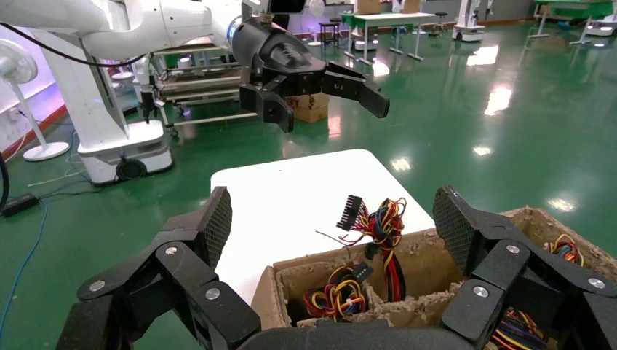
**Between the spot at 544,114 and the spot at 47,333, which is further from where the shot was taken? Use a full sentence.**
Ranking the spot at 47,333 and the spot at 544,114 by depth, the farther comes out as the spot at 544,114.

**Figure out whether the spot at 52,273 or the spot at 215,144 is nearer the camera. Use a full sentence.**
Of the spot at 215,144 and the spot at 52,273, the camera is closer to the spot at 52,273.

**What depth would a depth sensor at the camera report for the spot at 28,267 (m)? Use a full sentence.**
The spot at 28,267 is at a depth of 1.62 m.

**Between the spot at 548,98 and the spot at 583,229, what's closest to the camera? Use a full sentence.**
Comparing the spot at 548,98 with the spot at 583,229, the nearer to the camera is the spot at 583,229.

